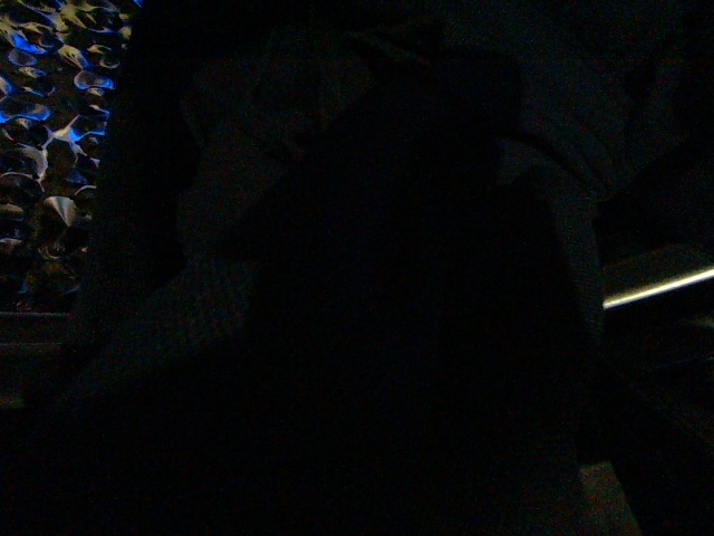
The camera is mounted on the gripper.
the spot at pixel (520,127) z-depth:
4.4 inches.
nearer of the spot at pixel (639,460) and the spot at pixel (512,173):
The spot at pixel (639,460).
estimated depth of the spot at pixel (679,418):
2.7 inches.
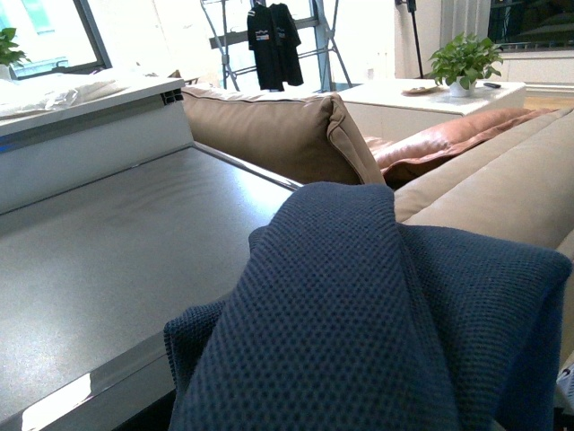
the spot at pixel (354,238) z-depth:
2.7 inches.
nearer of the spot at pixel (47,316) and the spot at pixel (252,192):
The spot at pixel (47,316).
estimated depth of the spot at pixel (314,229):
2.8 inches.
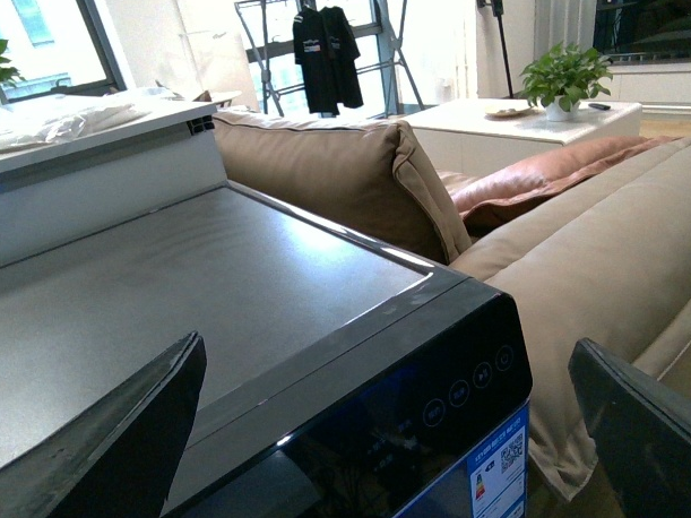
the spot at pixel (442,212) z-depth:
29.0 inches.
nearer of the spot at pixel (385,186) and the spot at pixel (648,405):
The spot at pixel (648,405).
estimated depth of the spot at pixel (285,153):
32.1 inches.
